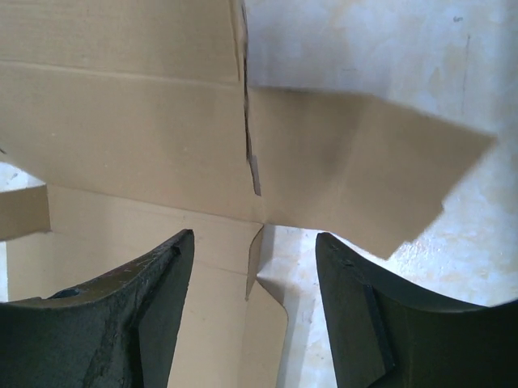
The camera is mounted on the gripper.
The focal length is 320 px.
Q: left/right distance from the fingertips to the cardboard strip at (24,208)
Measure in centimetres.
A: 26.2 cm to the left
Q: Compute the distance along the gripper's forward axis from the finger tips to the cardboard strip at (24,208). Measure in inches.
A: 5.5 in
